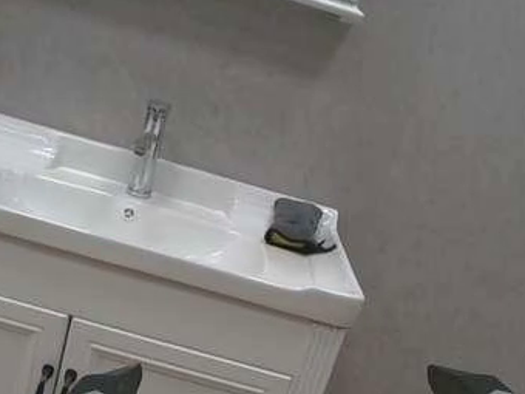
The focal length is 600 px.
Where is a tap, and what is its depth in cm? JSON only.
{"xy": [149, 144], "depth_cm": 111.0}
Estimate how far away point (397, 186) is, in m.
1.231
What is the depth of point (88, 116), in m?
1.200
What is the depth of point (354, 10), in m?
1.038
